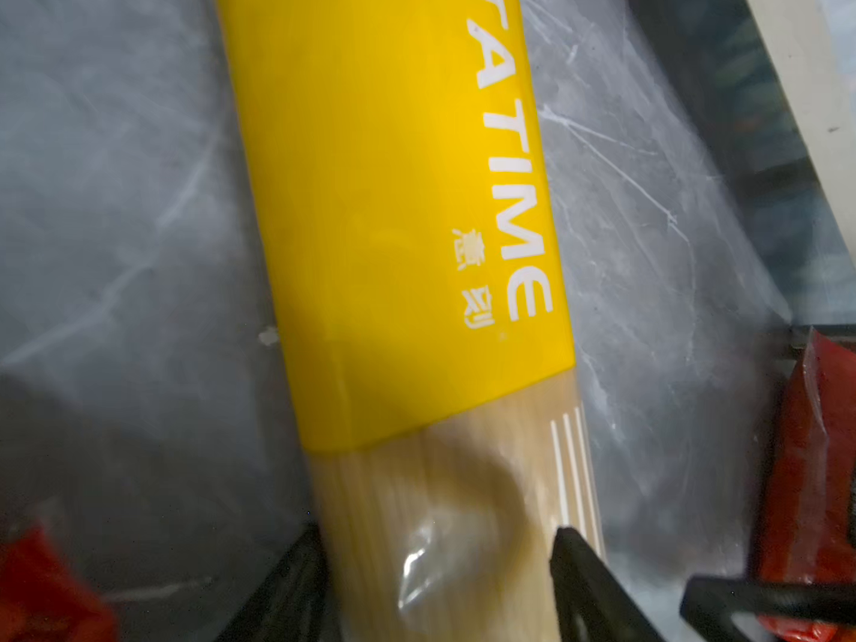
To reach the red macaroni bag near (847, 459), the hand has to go right.
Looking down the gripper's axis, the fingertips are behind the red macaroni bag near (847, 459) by ten centimetres.
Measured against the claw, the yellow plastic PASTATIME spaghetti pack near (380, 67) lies left.
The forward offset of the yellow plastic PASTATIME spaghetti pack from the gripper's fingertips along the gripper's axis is four centimetres.
